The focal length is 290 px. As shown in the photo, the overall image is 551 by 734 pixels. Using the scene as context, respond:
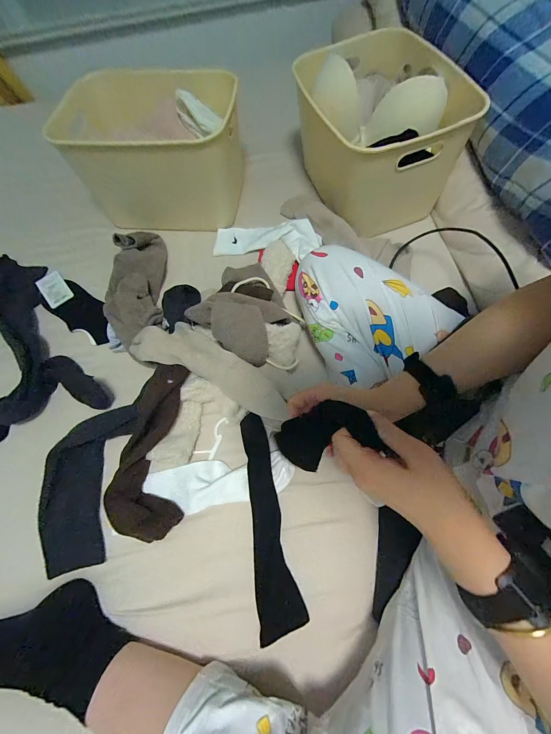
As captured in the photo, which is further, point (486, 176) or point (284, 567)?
point (486, 176)

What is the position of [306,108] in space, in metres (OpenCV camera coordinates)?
(0.059, -0.498, 0.551)

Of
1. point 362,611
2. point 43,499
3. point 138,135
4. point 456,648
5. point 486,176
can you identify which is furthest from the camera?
point 138,135

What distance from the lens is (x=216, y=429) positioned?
0.497 m

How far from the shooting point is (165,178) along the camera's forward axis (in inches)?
22.71

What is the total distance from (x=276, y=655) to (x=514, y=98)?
0.880m

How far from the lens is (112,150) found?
1.689 feet

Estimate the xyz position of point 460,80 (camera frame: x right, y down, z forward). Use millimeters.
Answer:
(319, -495, 493)

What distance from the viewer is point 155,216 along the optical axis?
0.678 m

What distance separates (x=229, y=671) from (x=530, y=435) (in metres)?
0.446

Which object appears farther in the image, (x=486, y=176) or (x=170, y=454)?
(x=486, y=176)

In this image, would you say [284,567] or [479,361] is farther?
[284,567]

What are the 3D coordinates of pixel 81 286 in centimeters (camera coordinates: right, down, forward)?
(-42.3, -17.5, 62.2)

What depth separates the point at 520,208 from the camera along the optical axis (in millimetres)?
471

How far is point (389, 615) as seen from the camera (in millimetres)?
370

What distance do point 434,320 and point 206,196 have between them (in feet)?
1.782

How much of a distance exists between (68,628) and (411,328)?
2.203 feet

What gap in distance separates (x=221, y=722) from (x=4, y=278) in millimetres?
838

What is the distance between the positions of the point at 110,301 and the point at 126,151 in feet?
0.884

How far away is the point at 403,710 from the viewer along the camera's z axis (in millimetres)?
283

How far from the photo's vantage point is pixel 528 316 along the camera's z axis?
0.314 meters

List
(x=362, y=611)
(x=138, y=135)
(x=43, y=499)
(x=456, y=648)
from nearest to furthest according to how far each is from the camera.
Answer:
(x=456, y=648)
(x=362, y=611)
(x=43, y=499)
(x=138, y=135)

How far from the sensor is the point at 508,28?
0.474 metres
